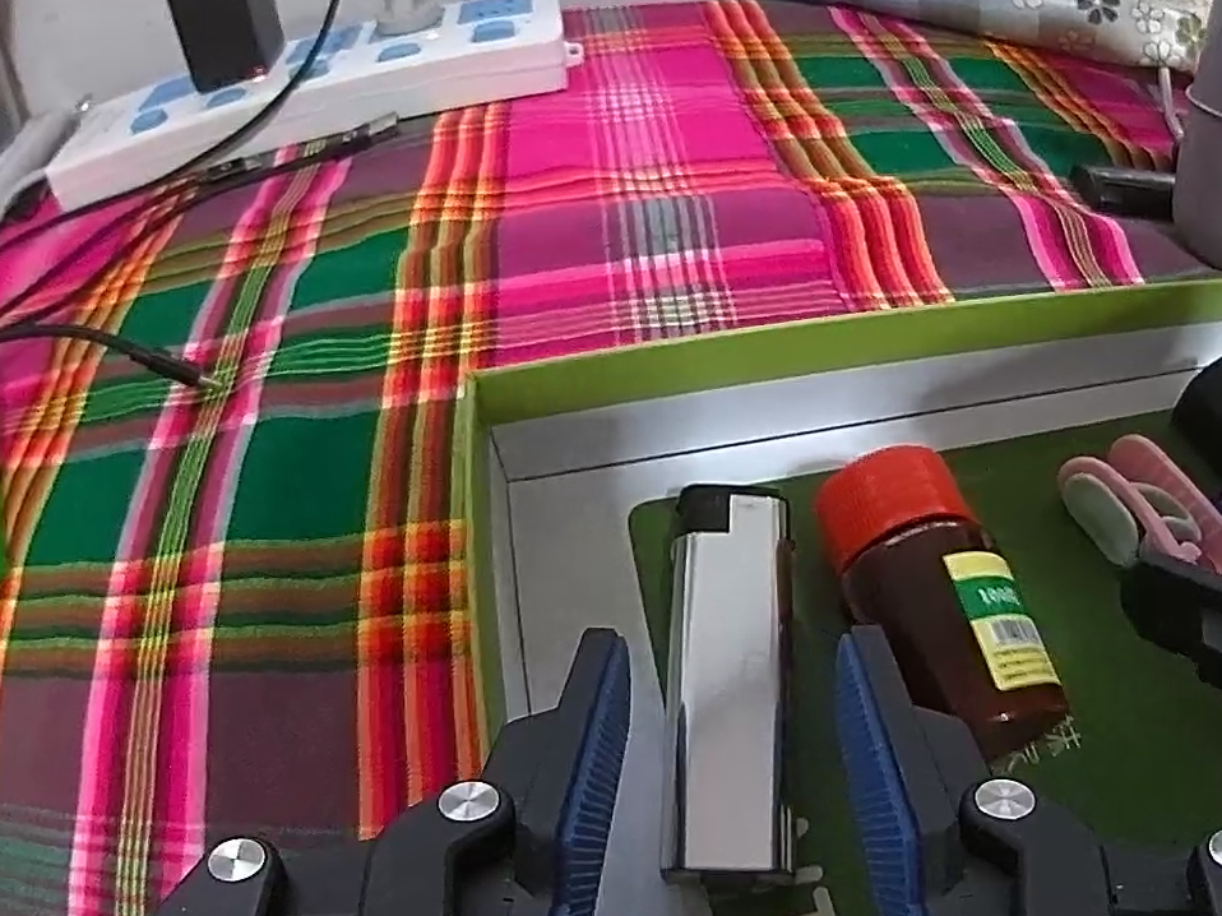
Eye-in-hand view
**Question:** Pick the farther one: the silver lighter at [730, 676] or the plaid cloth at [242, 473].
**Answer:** The plaid cloth, I'd say.

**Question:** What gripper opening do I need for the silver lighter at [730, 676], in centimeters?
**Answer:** Maybe 2.2 centimeters.

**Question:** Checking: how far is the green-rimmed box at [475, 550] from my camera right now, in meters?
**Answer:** Somewhere near 0.122 meters.

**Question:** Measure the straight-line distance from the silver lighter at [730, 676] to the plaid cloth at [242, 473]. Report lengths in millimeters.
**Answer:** 131 millimeters or so.

